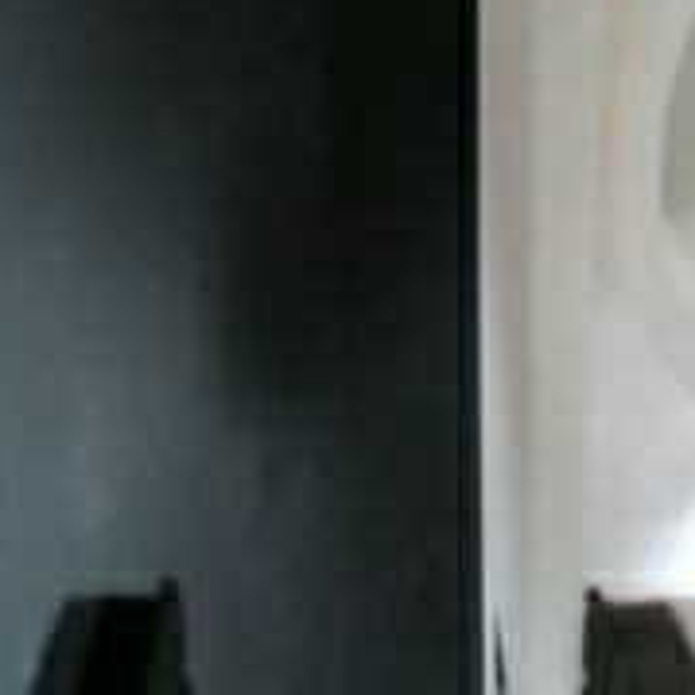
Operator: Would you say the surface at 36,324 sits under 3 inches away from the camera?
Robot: no
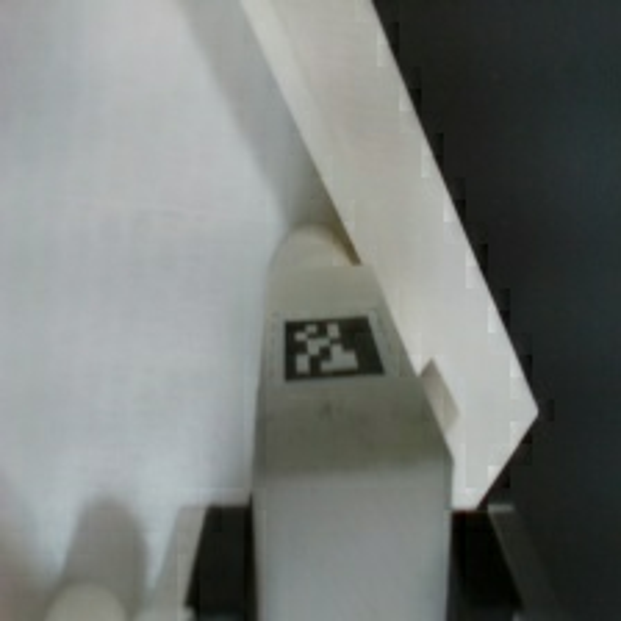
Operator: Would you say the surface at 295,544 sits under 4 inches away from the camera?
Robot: yes
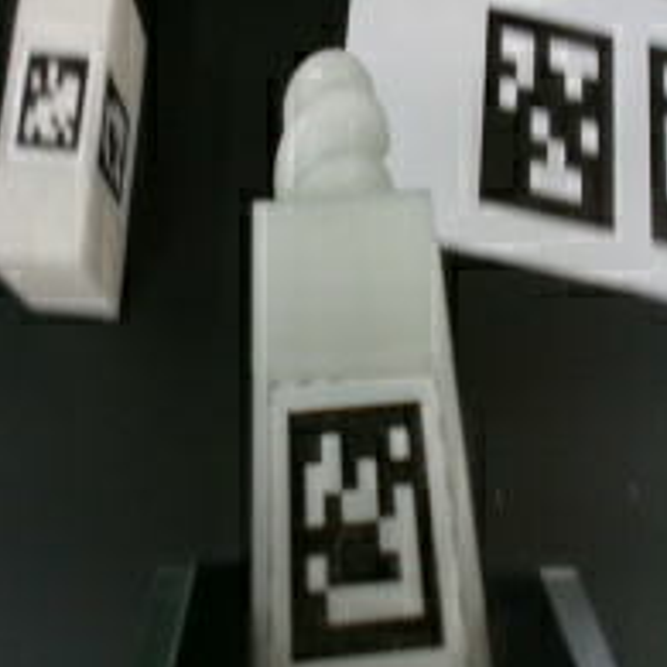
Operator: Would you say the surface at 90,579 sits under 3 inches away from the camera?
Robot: no
